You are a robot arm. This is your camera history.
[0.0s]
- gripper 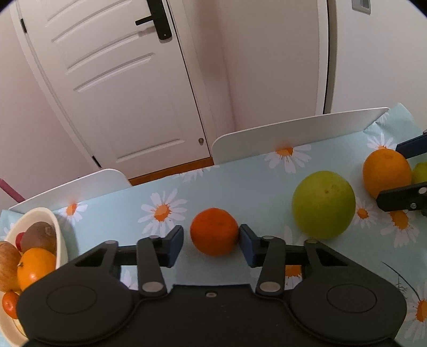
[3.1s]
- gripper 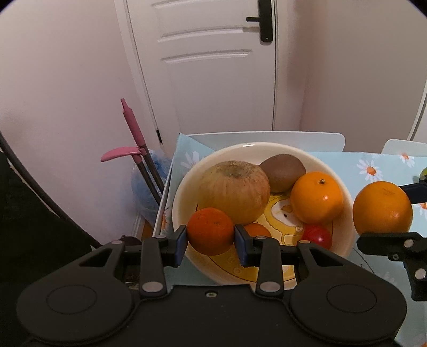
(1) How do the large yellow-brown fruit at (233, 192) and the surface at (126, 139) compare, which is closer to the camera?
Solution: large yellow-brown fruit at (233, 192)
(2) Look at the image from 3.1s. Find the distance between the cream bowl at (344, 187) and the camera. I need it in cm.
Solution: 20.0
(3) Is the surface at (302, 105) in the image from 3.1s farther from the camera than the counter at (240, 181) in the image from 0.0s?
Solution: yes
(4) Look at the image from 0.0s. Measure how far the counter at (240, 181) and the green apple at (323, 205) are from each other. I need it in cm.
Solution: 9.8
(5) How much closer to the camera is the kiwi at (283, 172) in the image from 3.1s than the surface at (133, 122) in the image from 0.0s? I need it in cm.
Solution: 84.9
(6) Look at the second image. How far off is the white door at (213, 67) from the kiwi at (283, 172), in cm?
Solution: 98.2
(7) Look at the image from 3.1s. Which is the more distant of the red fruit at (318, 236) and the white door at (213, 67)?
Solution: white door
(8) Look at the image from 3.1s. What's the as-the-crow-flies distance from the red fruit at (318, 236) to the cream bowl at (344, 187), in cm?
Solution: 8.0
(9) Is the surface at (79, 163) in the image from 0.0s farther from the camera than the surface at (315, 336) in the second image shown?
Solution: yes
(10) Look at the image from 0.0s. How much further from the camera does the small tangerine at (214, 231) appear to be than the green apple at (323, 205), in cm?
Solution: 2.2
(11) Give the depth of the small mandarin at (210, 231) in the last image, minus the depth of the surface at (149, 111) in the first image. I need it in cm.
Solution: -90.4
